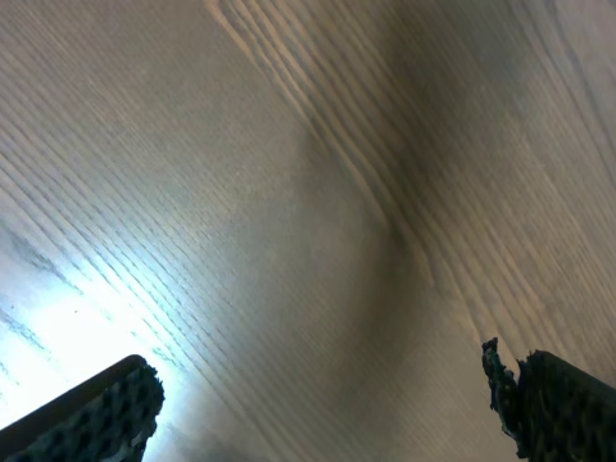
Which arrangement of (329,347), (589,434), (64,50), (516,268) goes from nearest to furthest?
(589,434) < (64,50) < (329,347) < (516,268)

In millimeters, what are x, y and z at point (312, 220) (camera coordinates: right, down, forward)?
(4, -8, 310)

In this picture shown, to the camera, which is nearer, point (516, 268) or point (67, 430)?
point (67, 430)

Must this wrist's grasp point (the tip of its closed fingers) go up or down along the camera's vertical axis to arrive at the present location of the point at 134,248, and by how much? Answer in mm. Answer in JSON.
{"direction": "up", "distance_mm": 22}

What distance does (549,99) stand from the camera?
33.5 cm

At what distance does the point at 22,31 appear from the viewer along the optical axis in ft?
0.880

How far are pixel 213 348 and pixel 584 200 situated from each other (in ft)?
1.102

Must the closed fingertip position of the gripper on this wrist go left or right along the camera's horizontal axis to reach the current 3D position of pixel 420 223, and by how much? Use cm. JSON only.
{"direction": "right", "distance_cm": 8.3}

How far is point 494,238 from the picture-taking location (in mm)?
339

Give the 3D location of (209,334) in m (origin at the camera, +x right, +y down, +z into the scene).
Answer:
(-0.070, 0.075, 0.306)

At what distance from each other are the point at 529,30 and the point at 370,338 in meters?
0.282

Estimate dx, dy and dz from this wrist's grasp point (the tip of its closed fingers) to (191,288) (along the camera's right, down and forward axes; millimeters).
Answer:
(-87, 6, 206)

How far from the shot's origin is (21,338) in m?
0.286

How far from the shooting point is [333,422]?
0.330 meters

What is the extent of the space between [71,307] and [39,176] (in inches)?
3.45

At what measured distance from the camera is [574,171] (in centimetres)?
34.6

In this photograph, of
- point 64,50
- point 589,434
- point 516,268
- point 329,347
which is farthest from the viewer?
point 516,268

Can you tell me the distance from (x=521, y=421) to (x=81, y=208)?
28.2 cm

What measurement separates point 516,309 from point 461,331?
5.5 cm

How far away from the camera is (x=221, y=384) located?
1.023 ft

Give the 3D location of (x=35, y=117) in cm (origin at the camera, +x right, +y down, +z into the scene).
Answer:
(-17.1, -7.2, 27.4)

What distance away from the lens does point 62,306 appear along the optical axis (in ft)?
0.945

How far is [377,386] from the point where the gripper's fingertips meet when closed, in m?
0.261

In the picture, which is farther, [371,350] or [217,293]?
[371,350]

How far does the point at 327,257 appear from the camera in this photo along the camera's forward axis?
31.6cm

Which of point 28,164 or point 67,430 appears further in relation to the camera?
point 28,164

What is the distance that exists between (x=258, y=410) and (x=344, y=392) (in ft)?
0.222
